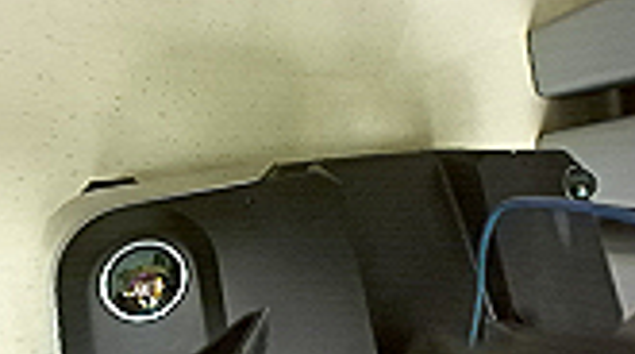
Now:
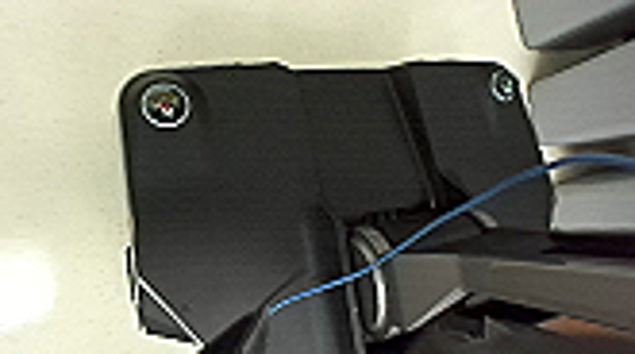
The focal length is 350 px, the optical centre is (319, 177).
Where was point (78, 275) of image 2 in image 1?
out of view
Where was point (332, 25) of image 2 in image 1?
[343, 62]
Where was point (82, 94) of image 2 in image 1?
out of view
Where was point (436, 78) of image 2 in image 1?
[508, 179]
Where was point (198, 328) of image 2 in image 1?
out of view
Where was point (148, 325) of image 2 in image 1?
out of view
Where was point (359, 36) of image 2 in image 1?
[373, 77]
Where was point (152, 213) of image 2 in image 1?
out of view
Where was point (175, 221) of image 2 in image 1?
out of view
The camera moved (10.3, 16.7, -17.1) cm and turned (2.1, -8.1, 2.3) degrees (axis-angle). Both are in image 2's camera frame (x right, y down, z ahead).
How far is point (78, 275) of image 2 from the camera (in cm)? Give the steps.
Same point in image 1: out of view, so can't triangulate
Estimated depth ≈ 60.0 cm
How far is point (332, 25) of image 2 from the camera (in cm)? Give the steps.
Same point in image 1: (343, 62)
Lens distortion: small
Corrected for the turn = (343, 62) rotated by (-2.1, 8.1, -2.3) degrees = (388, 72)
Shift in x = 388 − 332 = 56 px
Pixels from centre = 388 − 319 = 69 px
Depth = (focal length × move right − pixels from centre × move ahead) / shift = (350 × 10.3 − 69 × (-17.1)) / 56 = (3605 − (-1179.9)) / 56 = 4784.9 / 56 = 85.4 cm
